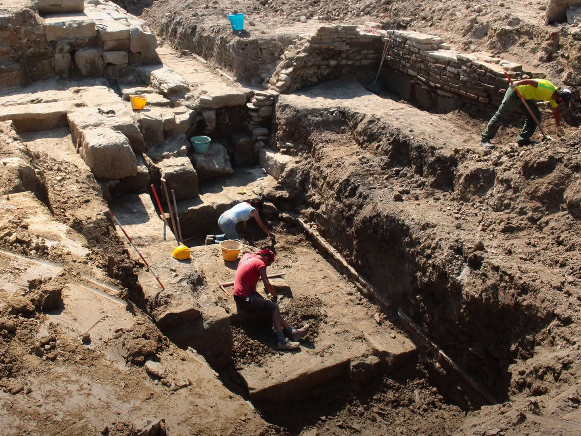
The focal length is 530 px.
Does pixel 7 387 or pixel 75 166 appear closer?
pixel 7 387

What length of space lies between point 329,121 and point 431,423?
463 centimetres

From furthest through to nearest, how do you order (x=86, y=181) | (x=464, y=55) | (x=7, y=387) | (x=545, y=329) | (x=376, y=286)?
1. (x=464, y=55)
2. (x=376, y=286)
3. (x=86, y=181)
4. (x=545, y=329)
5. (x=7, y=387)

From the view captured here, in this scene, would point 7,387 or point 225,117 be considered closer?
point 7,387

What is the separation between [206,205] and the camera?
25.4 feet

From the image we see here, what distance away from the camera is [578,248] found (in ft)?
16.7

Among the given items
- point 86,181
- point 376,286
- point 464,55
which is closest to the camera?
point 86,181

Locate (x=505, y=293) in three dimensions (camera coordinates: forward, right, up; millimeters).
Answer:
(4912, 1931, -682)

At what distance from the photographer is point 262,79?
31.3 feet

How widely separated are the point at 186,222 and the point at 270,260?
197 cm

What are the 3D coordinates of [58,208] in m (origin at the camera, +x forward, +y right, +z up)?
(4.90, -2.16, 0.09)

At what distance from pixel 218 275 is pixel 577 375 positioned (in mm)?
3902

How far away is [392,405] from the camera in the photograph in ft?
17.9

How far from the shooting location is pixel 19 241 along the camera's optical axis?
11.8 ft

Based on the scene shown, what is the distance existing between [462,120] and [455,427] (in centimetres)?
434

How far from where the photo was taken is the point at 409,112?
785 centimetres

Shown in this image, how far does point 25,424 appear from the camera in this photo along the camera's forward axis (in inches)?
98.3

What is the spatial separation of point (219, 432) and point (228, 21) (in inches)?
364

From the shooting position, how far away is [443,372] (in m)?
5.57

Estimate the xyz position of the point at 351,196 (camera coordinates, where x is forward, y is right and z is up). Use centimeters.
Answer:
(706, 79, 28)

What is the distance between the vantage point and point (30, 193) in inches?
174

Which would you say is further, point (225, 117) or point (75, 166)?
point (225, 117)

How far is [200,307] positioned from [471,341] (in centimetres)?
267
